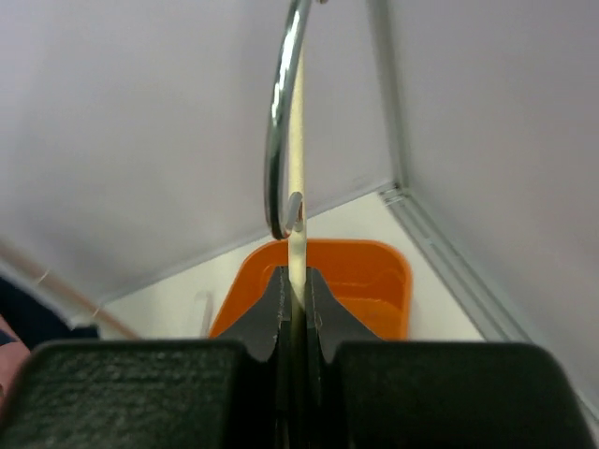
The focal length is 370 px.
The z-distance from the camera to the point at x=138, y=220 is 80.9 cm.
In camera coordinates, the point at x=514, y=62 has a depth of 41.7 cm.
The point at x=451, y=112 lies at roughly 59.8 cm from the camera.
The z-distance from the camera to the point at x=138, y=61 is 60.6 cm.
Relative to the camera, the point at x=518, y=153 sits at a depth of 47.0 cm.
